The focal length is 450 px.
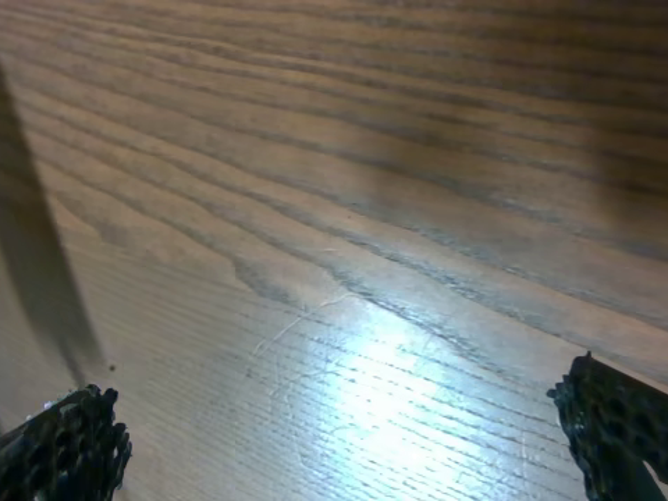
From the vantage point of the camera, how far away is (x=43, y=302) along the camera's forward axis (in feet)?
0.790

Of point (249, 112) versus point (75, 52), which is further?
point (75, 52)

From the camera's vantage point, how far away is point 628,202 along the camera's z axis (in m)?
0.131

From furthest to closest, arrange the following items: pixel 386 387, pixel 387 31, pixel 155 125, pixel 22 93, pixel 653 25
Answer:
pixel 22 93
pixel 155 125
pixel 386 387
pixel 387 31
pixel 653 25

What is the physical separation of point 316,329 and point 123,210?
108 millimetres

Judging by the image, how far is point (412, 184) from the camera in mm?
154

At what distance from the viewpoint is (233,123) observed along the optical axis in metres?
0.177

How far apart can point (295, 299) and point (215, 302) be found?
4.0 centimetres

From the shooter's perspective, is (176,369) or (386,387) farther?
(176,369)

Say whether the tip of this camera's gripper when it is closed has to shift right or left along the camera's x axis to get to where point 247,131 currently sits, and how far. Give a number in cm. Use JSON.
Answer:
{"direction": "left", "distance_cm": 3.1}

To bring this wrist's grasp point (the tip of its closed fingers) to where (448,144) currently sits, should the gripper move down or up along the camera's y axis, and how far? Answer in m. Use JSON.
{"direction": "up", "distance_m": 0.069}

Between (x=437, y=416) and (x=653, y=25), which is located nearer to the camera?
(x=653, y=25)

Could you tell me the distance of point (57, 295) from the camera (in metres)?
0.235

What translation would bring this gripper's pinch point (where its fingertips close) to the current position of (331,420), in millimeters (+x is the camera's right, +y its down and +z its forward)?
(2, 34, 86)

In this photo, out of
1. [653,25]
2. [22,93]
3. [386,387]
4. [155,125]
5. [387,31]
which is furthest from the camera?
[22,93]

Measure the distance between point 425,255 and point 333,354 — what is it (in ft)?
0.176

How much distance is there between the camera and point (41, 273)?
0.779 feet

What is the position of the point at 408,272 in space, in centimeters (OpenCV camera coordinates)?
(2.6, 0.8, 15.9)

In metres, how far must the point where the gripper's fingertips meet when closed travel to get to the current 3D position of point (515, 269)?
0.084

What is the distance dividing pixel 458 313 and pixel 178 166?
12.8 centimetres

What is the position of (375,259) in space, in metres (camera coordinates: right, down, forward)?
(0.015, 0.003, 0.163)

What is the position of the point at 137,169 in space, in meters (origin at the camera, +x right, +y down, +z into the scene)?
(-0.088, -0.037, 0.200)

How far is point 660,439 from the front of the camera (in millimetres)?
70

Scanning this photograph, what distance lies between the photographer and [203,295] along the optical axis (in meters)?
0.196

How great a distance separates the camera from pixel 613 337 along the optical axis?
5.43 inches

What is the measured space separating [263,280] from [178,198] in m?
0.053

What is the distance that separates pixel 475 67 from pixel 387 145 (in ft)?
0.118
